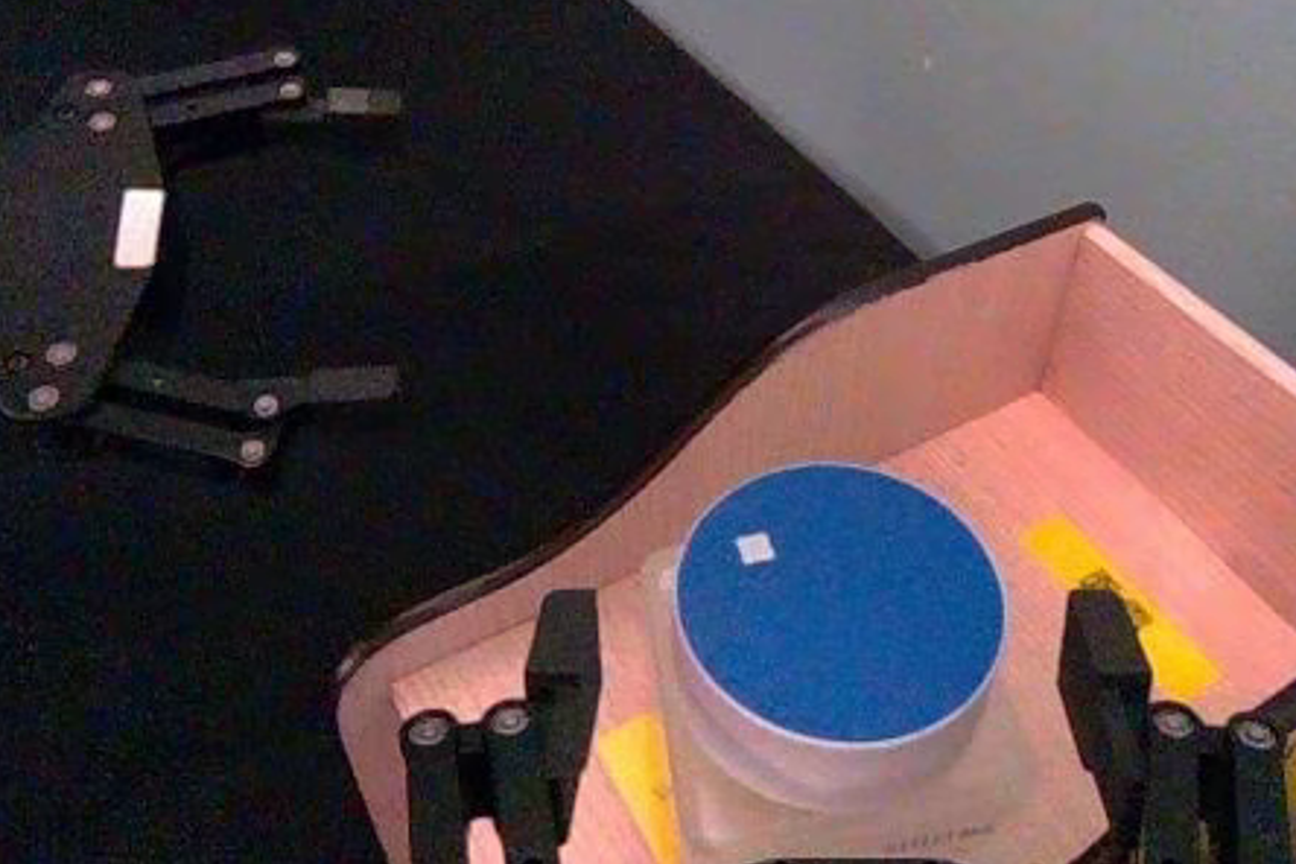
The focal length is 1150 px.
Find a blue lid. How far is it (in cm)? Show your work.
Position in the image: (839, 599)
Edge pixels: (678, 604), (1002, 604)
Size in pixels = 1002 - 678 = 324 px
Actual size ~ 5.1 cm
Distance = focal length * actual size / size in pixels = 1150 * 5.1 / 324 = 18.1 cm
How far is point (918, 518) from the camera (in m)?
0.195
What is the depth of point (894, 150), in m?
0.488
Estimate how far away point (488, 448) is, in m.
0.387
